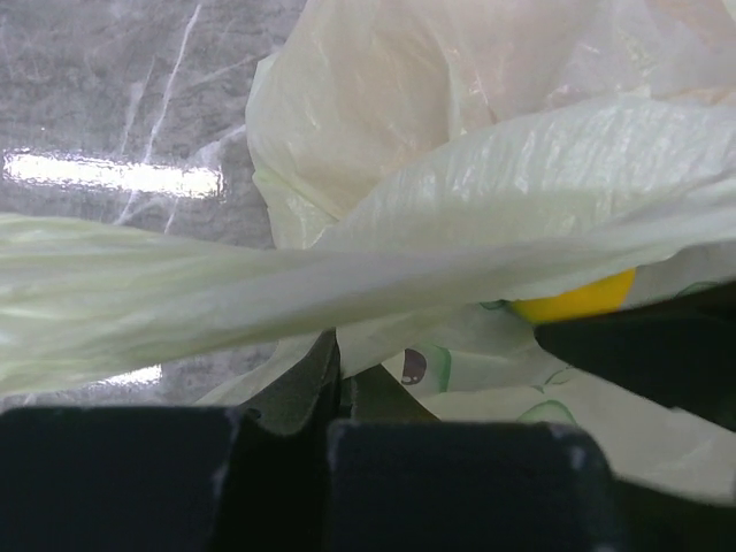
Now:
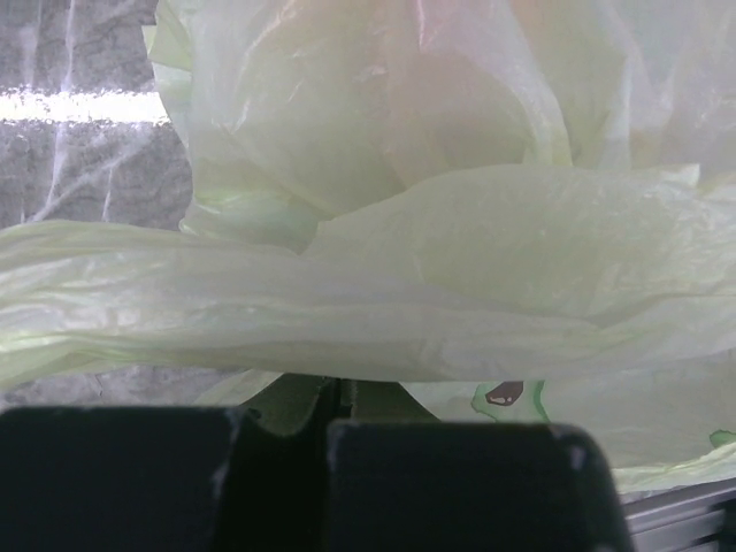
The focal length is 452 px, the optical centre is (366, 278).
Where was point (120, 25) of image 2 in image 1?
[207, 88]
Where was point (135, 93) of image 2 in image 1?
[209, 141]
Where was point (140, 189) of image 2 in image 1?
[199, 214]
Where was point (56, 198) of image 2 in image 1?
[130, 213]
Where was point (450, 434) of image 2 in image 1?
on the gripper
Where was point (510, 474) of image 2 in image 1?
on the gripper
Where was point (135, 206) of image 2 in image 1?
[192, 227]
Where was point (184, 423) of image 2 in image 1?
on the gripper
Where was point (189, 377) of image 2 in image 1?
[210, 386]
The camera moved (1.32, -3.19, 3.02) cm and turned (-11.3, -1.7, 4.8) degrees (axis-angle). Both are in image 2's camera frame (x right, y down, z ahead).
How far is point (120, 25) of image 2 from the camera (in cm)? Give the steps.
Match in image 1: (207, 88)
Lens distortion: small
With the camera's turn undone = (207, 88) rotated by (11.3, 1.7, -4.8) degrees = (185, -9)
Parallax in x = 185 - 120 = 65 px
Pixels from centre = 185 - 366 = -181 px
Depth = (focal length · move right - pixels from centre · move ahead) / parallax = (452 · 1.32 - (-181) · 3.02) / 65 = (596.64 - (-546.62)) / 65 = 1143.26 / 65 = 17.6 cm
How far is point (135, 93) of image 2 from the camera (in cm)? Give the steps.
Match in image 1: (209, 141)
Lens distortion: small
With the camera's turn undone = (209, 141) rotated by (11.3, 1.7, -4.8) degrees = (196, 53)
Parallax in x = 196 - 135 = 61 px
Pixels from centre = 196 - 366 = -170 px
Depth = (focal length · move right - pixels from centre · move ahead) / parallax = (452 · 1.32 - (-170) · 3.02) / 61 = (596.64 - (-513.4)) / 61 = 1110.04 / 61 = 18.2 cm
